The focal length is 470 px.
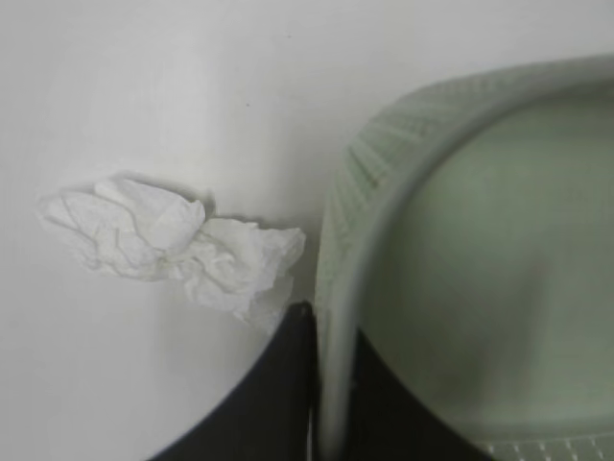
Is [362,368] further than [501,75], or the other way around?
[501,75]

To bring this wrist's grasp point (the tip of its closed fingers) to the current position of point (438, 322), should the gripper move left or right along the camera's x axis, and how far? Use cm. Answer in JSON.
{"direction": "right", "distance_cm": 4.4}

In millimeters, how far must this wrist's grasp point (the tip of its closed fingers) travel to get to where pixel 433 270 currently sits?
63

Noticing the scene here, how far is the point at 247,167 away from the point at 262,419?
0.434ft

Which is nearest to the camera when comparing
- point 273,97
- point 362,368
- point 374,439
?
point 374,439

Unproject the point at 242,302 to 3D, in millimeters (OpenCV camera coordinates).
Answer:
(-25, 32, 176)

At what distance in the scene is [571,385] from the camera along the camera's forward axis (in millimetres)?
183

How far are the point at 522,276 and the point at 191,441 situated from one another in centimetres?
14.2

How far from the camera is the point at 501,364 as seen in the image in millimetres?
176

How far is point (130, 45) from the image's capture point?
179mm

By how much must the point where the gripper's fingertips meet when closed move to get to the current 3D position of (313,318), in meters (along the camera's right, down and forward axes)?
(-0.001, -0.009, -0.011)

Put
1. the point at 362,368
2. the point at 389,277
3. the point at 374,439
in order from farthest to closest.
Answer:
1. the point at 389,277
2. the point at 362,368
3. the point at 374,439

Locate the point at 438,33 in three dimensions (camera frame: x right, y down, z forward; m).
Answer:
(0.052, -0.074, 0.191)

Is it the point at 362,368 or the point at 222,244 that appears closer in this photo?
the point at 362,368

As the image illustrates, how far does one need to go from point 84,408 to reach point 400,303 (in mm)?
140

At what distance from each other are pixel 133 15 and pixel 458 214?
139 millimetres

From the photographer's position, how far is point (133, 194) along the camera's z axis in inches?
7.02

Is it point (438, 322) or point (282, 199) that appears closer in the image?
point (438, 322)

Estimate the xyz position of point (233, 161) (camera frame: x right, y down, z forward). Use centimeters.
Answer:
(-3.1, -2.2, 19.1)

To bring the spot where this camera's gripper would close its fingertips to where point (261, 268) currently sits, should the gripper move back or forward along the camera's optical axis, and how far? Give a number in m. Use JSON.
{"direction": "forward", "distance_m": 0.057}

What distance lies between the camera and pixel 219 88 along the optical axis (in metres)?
0.18

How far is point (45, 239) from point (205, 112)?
0.08 meters

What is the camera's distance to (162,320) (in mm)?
197

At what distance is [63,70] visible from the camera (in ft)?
0.58

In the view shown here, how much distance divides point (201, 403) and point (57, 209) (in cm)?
10.0

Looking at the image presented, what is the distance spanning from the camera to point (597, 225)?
0.566ft

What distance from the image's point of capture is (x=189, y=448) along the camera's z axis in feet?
0.21
